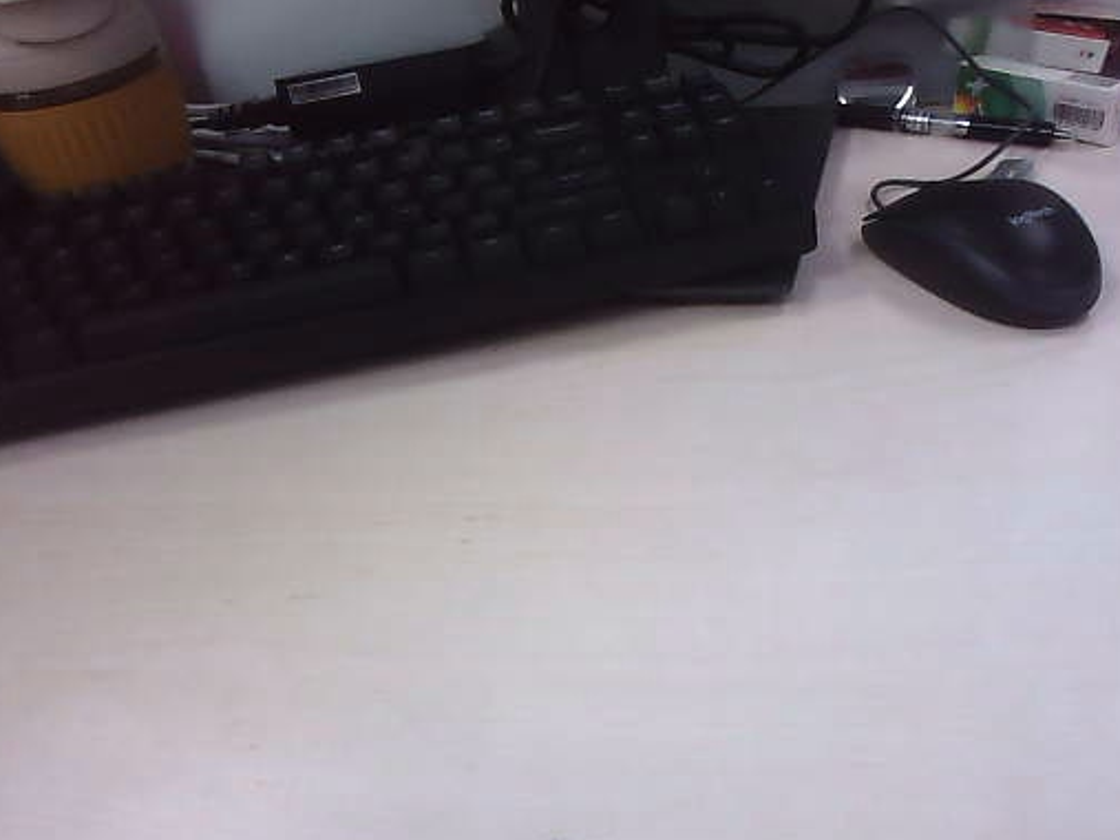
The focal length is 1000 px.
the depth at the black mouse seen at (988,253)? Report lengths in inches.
Approximately 15.0in
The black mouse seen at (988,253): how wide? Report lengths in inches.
Approximately 2.2in
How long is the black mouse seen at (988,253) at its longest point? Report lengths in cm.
Approximately 8.9cm
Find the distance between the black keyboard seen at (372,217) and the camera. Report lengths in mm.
Approximately 411mm
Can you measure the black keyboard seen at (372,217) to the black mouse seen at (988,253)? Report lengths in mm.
Approximately 245mm
